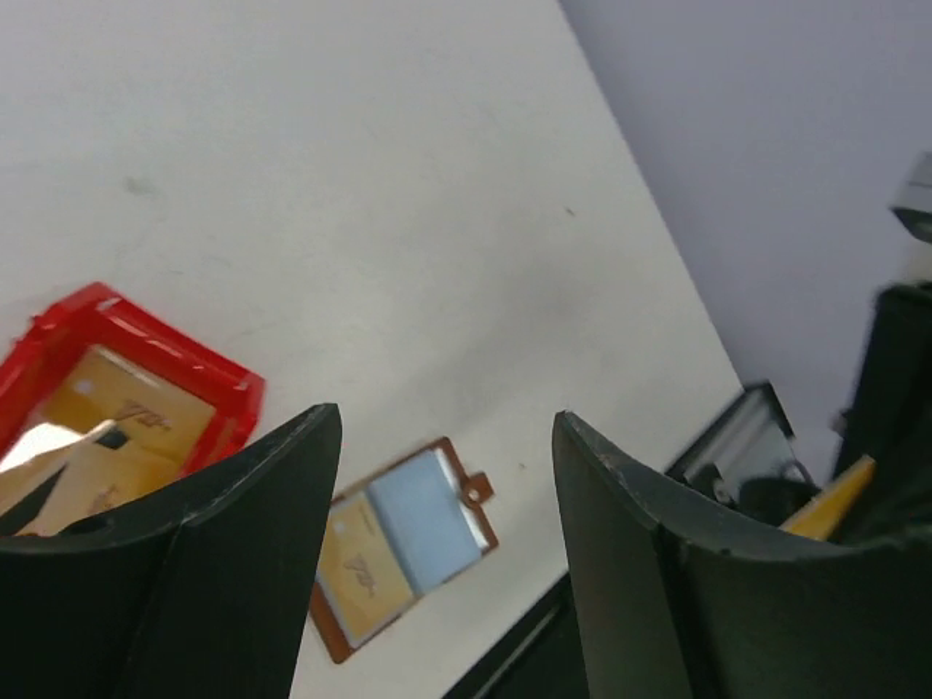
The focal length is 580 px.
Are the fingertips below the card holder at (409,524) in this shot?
no
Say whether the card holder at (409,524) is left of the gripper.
yes
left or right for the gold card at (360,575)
left
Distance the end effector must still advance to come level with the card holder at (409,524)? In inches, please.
3.8in
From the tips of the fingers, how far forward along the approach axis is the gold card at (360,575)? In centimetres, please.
5.7cm
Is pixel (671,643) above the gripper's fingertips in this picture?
no
